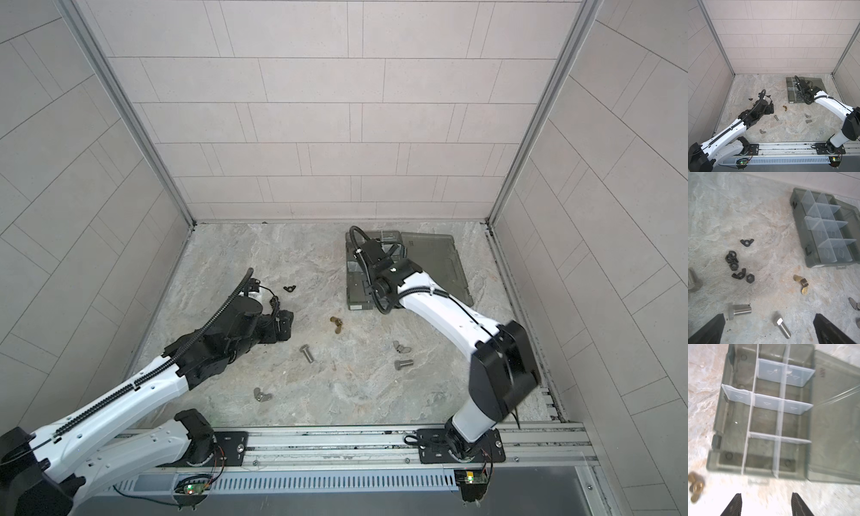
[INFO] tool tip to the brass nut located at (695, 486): 7.4 inches.
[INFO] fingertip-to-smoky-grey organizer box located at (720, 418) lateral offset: Left: 3.7 inches.
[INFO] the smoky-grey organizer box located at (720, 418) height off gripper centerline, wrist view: Up: 1.2 inches.
